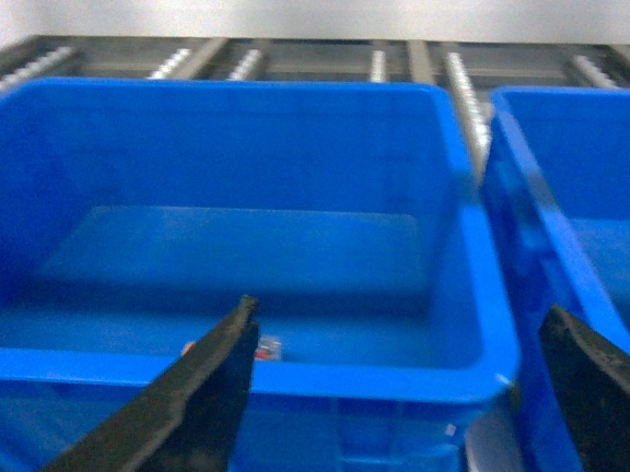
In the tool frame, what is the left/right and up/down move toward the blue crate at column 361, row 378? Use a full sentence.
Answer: The sideways and vertical offset from the gripper's axis to the blue crate at column 361, row 378 is 0.8 centimeters to the left and 7.9 centimeters down.
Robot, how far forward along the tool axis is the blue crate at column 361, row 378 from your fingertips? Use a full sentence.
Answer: The approach-axis offset between the TCP and the blue crate at column 361, row 378 is 4.9 centimeters.
